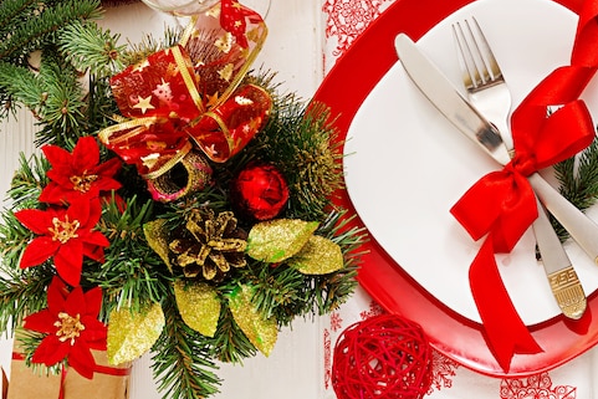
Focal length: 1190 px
the silver fork at (499, 114) major axis length (metres) = 0.200
the silver fork at (499, 114) distance from the red ribbon bow at (545, 148) (metres) = 0.037
the silver fork at (499, 114) depth from viewpoint (metres) = 0.751
